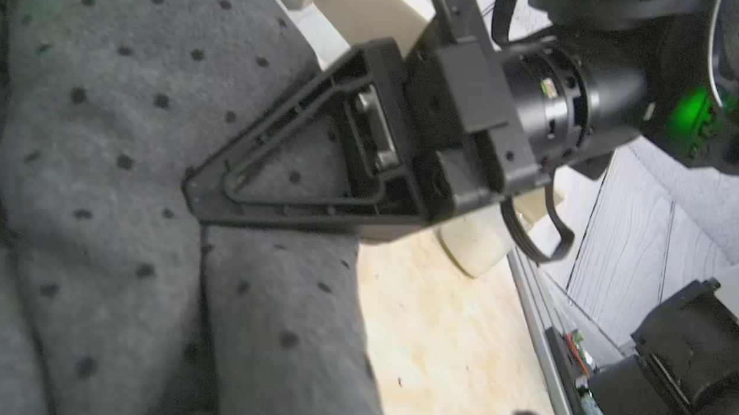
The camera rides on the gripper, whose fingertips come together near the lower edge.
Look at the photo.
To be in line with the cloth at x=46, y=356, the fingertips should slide 0.067 m left.
